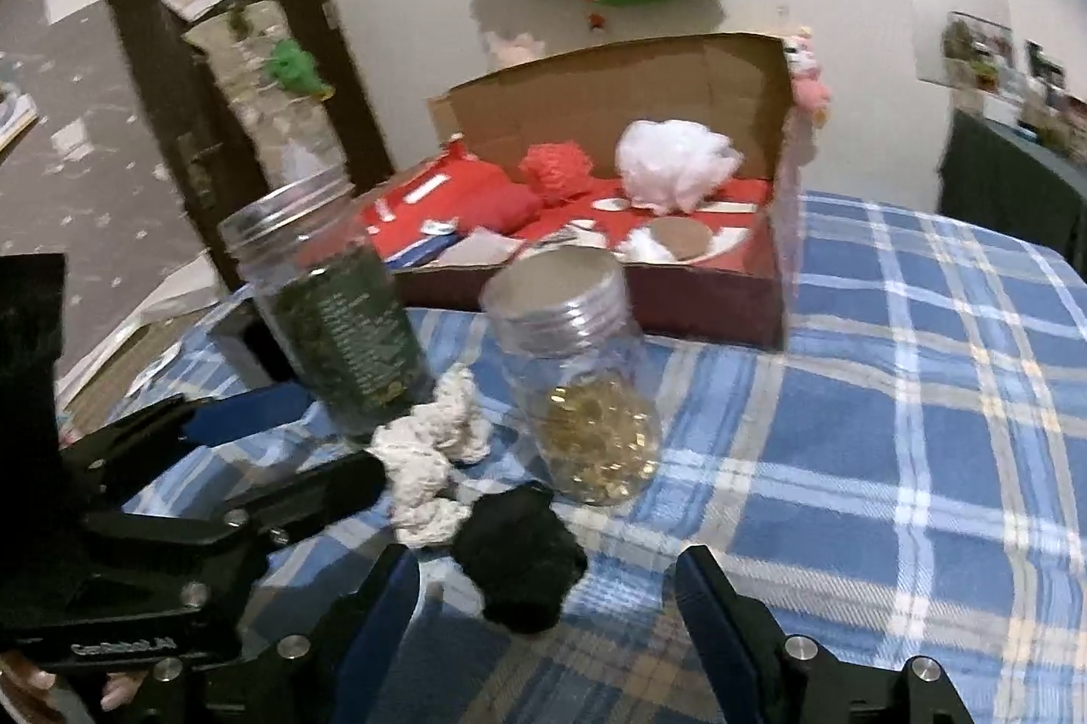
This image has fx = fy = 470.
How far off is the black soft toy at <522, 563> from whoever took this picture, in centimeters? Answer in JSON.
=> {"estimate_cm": 12.3}
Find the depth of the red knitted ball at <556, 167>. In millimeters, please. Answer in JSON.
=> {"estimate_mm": 353}
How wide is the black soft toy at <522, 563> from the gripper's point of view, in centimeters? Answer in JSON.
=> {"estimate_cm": 3.2}
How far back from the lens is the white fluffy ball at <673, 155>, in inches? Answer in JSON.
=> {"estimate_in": 11.3}
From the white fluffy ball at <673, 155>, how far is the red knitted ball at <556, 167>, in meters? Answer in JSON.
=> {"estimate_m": 0.109}
